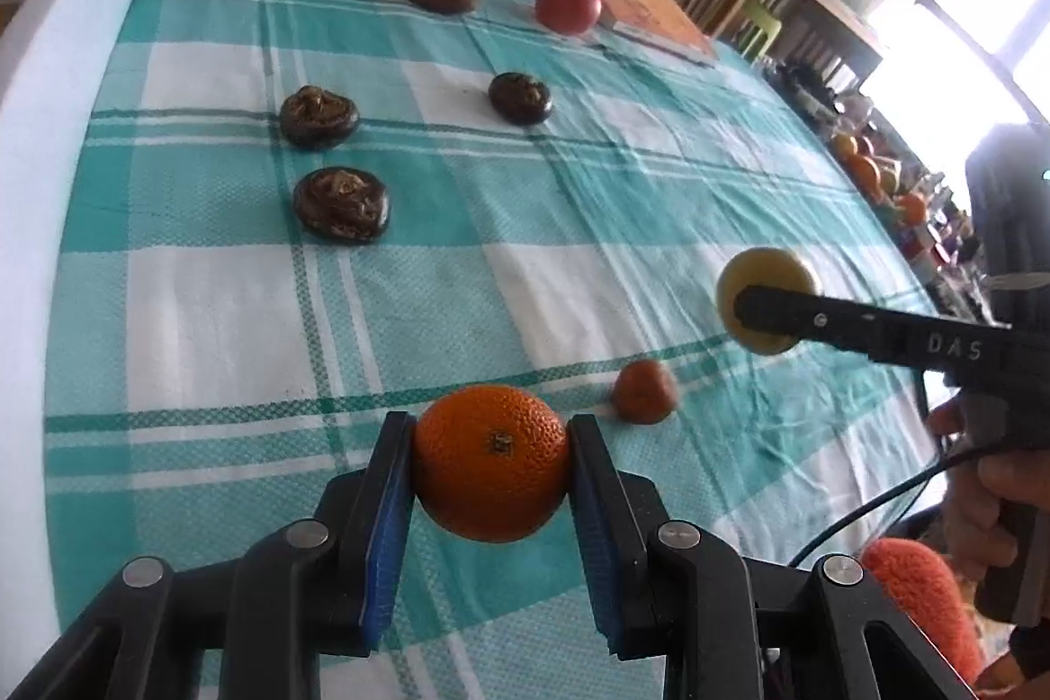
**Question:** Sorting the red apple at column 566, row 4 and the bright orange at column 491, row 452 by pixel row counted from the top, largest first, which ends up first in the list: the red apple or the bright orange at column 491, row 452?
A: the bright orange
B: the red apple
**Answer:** A

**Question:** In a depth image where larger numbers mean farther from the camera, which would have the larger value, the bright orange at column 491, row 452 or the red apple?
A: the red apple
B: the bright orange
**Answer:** A

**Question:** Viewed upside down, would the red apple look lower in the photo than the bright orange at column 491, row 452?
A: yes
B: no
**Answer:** A

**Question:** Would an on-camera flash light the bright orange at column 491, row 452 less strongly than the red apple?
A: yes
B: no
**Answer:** B

